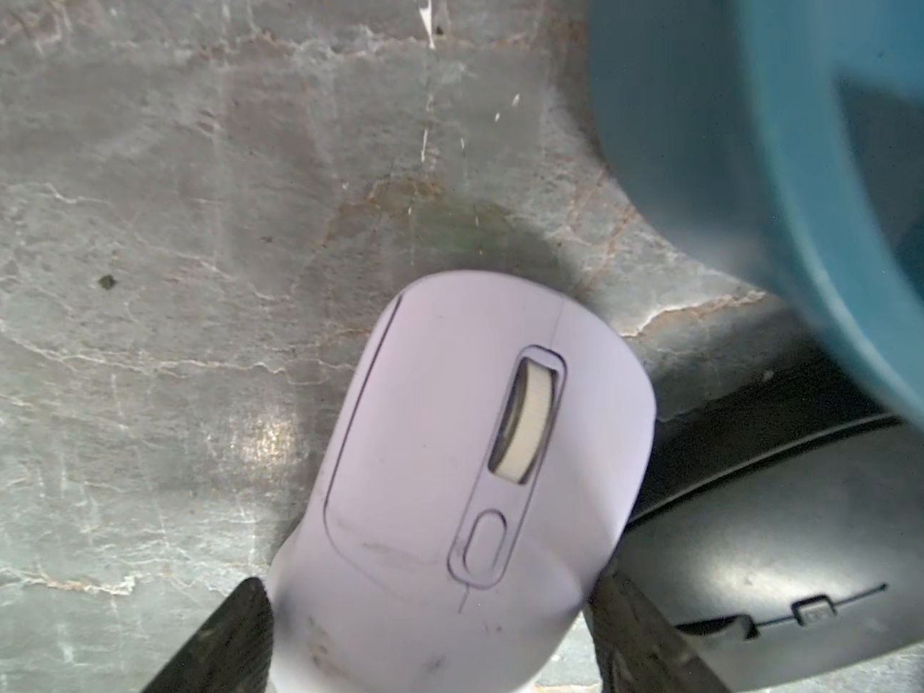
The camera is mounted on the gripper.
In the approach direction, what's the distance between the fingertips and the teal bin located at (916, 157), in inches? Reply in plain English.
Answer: To be level with the teal bin located at (916, 157), the gripper must still advance 1.5 inches.
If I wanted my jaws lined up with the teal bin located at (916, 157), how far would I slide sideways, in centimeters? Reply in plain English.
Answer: The lateral move that lines the hand up with the teal bin located at (916, 157) is 9.6 centimeters right.
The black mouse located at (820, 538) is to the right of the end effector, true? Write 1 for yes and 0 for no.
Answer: 1
